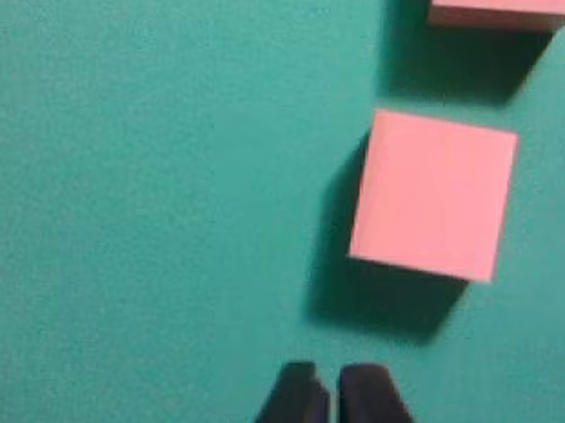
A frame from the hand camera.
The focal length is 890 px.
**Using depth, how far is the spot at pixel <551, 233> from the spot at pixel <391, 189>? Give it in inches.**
Around 1.9 inches.

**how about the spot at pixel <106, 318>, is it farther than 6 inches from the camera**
Yes.

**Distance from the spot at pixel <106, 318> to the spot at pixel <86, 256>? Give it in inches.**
Around 0.6 inches.

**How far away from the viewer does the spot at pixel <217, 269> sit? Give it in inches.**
Around 8.5 inches.

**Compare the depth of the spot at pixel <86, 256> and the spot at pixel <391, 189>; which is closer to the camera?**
The spot at pixel <391, 189>.

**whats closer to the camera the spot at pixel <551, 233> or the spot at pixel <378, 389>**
The spot at pixel <378, 389>.

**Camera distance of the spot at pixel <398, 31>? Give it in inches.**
Around 8.2 inches.

